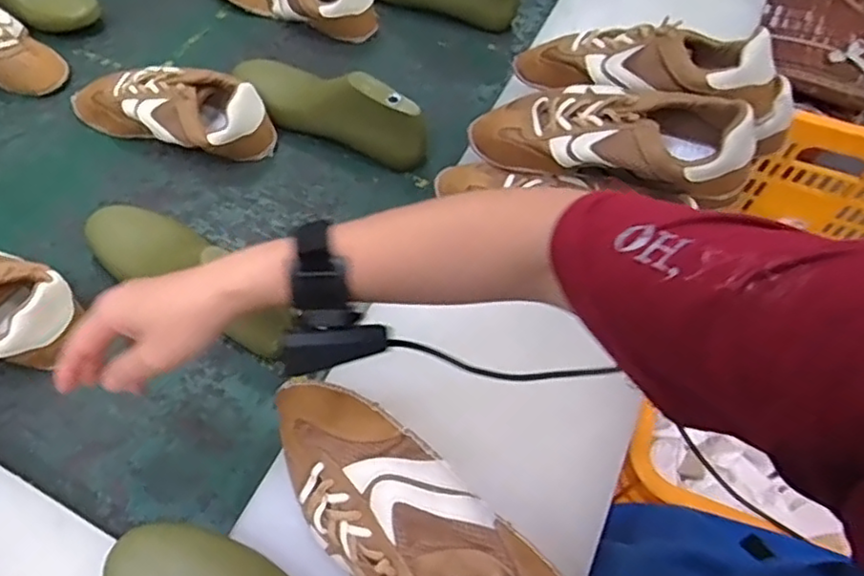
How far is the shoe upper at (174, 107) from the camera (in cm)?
76.4
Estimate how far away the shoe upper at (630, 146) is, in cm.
60.4
